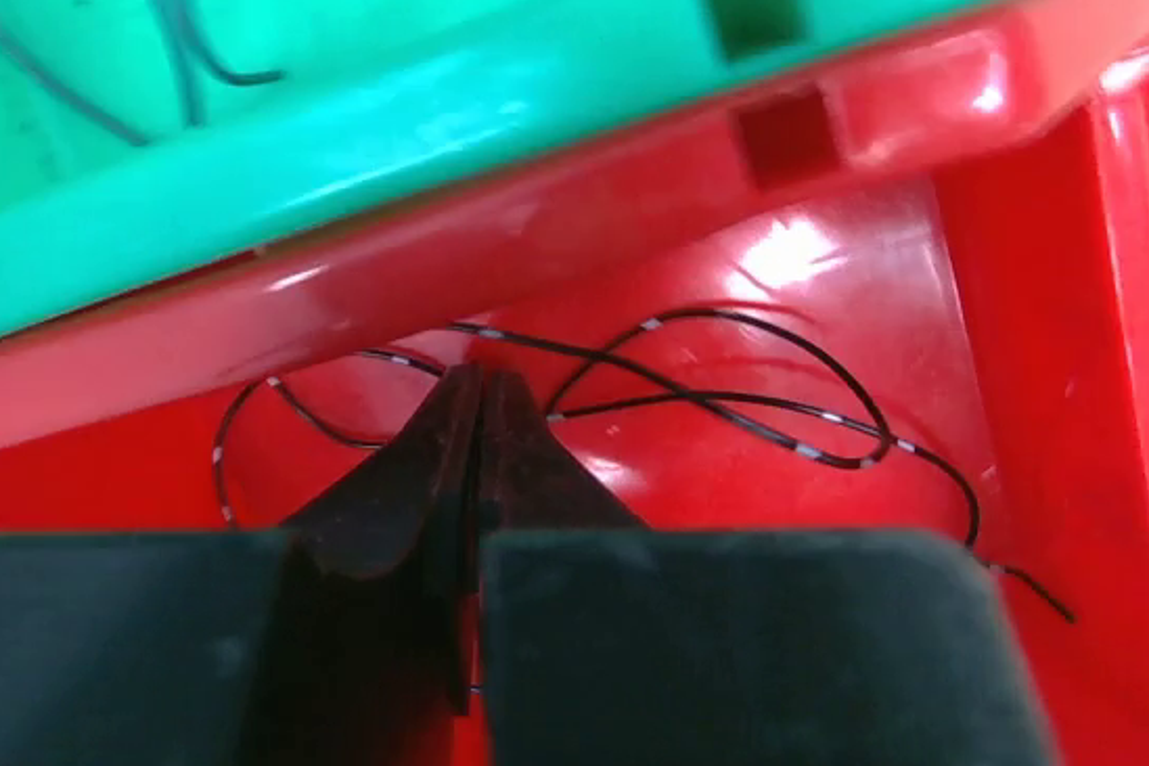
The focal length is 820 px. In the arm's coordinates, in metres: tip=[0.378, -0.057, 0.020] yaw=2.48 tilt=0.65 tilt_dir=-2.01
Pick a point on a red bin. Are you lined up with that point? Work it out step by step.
Red bin: pixel (1016, 260)
Spot straight below the gripper: (495, 366)
Offset right in the picture ≈ 0.083 m
Offset up in the picture ≈ 0.027 m
Picture right, in the arm's axes = (cos(yaw), sin(yaw)) = (cos(2.48), sin(2.48)) = (-0.789, 0.614)
Picture up, in the arm's axes = (-sin(yaw), cos(yaw)) = (-0.614, -0.789)
Move = offset right · picture right + offset up · picture up = 0.083 · (-0.789, 0.614) + 0.027 · (-0.614, -0.789) = (-0.082, 0.030) m
Goal = tip + move = (0.378, -0.057) + (-0.082, 0.030) = (0.296, -0.027) m
Length of the move = √((-0.082)² + 0.030²) = 0.087 m
Lined up (within 0.02 m)? 0.087 ≥ 0.02, so no
